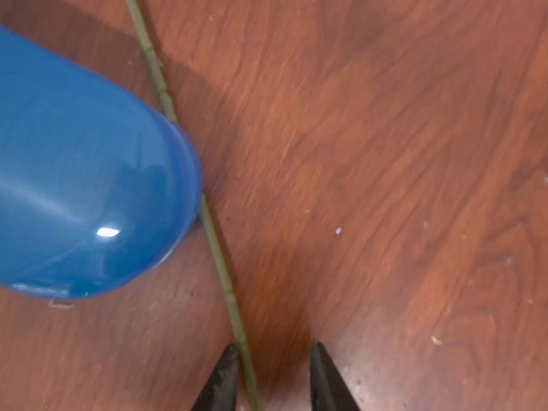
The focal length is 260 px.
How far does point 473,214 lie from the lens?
0.102 meters

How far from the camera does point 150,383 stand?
3.77 inches

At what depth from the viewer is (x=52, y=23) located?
0.305 ft

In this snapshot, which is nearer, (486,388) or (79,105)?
(79,105)

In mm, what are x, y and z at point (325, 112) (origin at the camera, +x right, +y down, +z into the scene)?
(19, -33, 98)

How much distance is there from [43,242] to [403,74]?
0.412 feet

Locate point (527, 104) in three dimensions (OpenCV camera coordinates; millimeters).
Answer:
(101, -38, 102)

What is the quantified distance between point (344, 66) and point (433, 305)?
94 mm

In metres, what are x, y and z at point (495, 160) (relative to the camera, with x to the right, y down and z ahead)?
(0.088, -0.017, 0.102)

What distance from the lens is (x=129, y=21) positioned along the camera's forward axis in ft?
0.309

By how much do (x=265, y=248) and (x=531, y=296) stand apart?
0.362ft

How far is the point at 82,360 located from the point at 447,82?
0.171m

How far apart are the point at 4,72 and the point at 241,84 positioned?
0.063 meters

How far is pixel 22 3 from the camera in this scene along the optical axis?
0.093 metres

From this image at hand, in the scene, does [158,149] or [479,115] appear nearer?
[158,149]

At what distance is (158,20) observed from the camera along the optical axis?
0.094 meters

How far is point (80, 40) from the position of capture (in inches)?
3.67

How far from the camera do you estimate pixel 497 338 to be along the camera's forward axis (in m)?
0.103

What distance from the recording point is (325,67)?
0.098 m

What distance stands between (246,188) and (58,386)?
98 millimetres

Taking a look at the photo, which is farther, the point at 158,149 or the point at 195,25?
the point at 195,25
